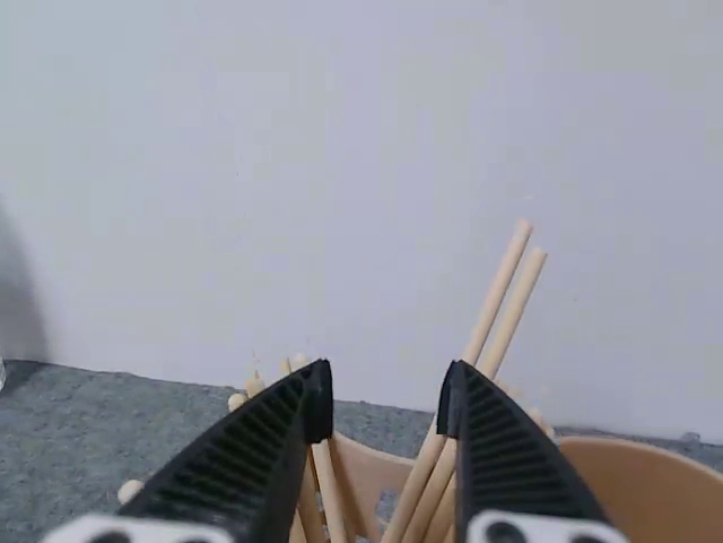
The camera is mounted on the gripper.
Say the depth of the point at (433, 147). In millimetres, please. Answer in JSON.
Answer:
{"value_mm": 362}
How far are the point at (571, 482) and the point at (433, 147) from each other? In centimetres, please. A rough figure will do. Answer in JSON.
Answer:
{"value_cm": 30}
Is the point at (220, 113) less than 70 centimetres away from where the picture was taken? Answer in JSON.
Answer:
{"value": true}
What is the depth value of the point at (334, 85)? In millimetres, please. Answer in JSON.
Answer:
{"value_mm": 356}
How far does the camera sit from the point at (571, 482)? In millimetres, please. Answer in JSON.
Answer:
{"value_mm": 83}
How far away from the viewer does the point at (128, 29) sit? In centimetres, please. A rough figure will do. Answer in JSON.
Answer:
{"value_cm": 36}
